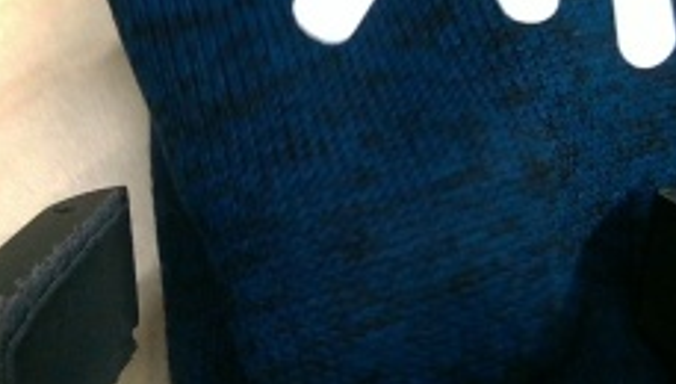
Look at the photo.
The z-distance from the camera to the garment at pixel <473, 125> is 94 millimetres.
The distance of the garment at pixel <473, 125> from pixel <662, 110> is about 33 millimetres.
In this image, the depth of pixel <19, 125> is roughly 117 millimetres.
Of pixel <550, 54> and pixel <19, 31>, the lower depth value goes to pixel <550, 54>.
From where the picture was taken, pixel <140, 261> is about 99 millimetres away.
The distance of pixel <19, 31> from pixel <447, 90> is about 85 millimetres.
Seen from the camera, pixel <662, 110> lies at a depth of 102 millimetres.
